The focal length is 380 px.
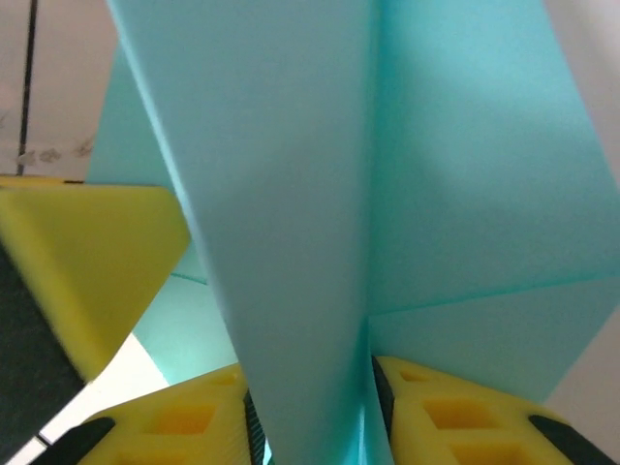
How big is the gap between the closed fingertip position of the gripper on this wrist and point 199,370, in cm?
4.5

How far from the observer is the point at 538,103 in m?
0.071

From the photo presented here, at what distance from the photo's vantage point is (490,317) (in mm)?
81

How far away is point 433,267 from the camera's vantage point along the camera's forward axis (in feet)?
0.277

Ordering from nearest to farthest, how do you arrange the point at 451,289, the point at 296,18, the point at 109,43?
1. the point at 296,18
2. the point at 451,289
3. the point at 109,43

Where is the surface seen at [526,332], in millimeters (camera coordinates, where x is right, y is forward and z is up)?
(45, 79, -20)

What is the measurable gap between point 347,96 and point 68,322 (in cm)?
6.4

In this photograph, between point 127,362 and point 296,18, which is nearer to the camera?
point 296,18

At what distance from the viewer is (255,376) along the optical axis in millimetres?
65

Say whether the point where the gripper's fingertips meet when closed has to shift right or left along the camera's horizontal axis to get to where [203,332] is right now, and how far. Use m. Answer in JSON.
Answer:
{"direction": "left", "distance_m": 0.034}

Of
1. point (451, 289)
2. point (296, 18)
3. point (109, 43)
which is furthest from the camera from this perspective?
point (109, 43)

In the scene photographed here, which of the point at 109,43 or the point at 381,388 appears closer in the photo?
the point at 381,388

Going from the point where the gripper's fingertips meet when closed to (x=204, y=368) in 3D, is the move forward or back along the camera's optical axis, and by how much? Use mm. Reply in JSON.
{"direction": "forward", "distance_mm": 24}

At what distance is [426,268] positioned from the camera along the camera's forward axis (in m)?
0.085

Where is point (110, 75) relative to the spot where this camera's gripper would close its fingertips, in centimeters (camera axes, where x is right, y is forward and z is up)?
(-6.4, 2.4, 8.4)

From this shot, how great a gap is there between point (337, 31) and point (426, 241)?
0.046 m

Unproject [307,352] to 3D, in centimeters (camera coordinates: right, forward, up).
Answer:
(0.0, 7.3, -2.2)

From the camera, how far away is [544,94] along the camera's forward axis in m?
0.071

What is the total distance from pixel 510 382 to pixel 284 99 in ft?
0.243

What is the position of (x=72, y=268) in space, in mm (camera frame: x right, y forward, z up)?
(-40, 63, -5)

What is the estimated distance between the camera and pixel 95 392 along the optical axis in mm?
145

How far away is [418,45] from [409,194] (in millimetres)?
30

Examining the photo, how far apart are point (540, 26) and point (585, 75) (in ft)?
0.041

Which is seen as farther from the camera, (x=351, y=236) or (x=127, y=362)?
(x=127, y=362)

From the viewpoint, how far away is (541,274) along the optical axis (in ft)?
0.250

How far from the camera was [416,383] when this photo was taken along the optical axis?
0.244 ft
